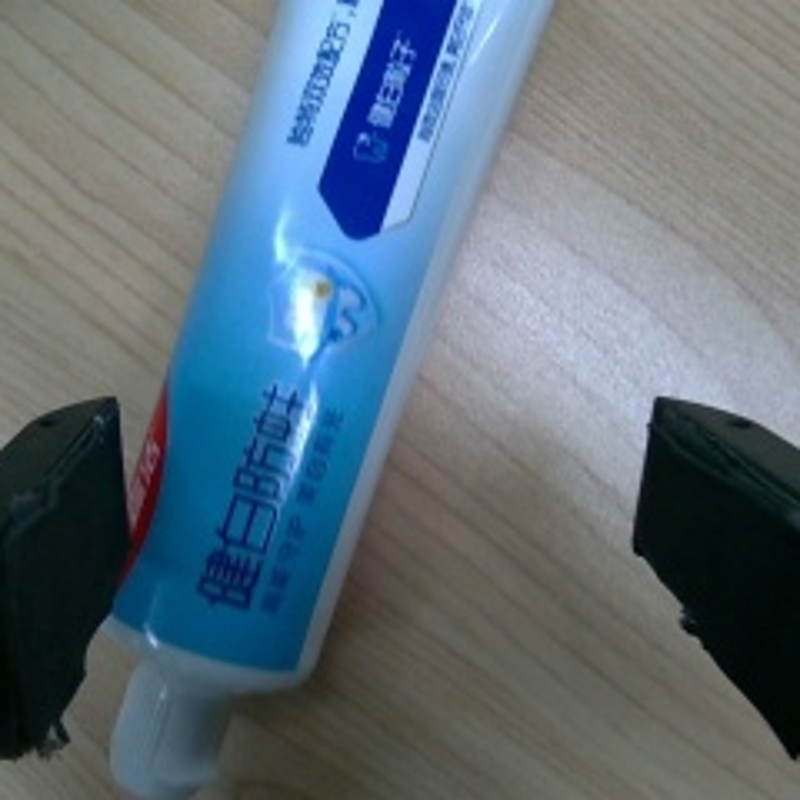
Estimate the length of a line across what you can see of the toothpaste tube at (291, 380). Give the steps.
True size ≈ 3.7 cm
Edges: (176, 339), (399, 419)
Size in pixels = √((399 − 176)² + (419 − 339)²) = 237 px
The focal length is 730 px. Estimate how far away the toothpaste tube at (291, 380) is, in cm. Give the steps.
Depth = focal length × true size ÷ size in pixels = 730 × 3.7 ÷ 237 = 11.4 cm
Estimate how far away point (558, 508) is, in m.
0.134
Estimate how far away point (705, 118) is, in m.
0.133
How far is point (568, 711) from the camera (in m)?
0.133
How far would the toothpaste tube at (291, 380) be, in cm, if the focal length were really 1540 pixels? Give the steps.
Depth = focal length × true size ÷ size in pixels = 1540 × 3.7 ÷ 237 = 24.0 cm
